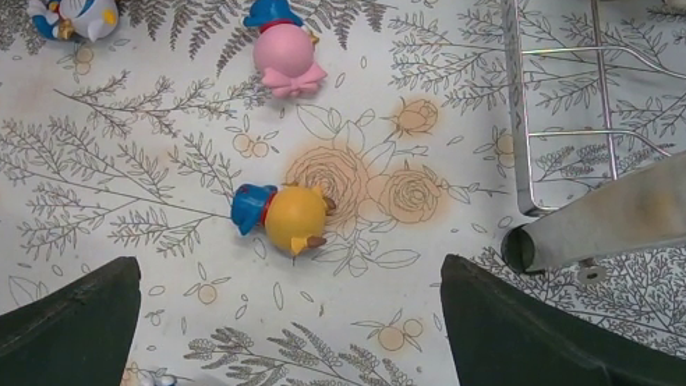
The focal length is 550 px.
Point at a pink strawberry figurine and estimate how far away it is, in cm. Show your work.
Location: (286, 46)
Edges: (254, 54), (314, 36)
Span in pixels = sqrt((314 - 254)**2 + (54 - 36)**2) = 63 px
Real span ~ 3.0 cm
Distance from the camera = focal length * real span / span in pixels = 550 * 3.0 / 63 = 26.2 cm
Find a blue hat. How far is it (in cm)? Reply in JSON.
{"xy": [271, 9], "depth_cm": 26.7}
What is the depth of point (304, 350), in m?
0.25
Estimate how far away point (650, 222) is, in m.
0.14
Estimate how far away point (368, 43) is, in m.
0.28
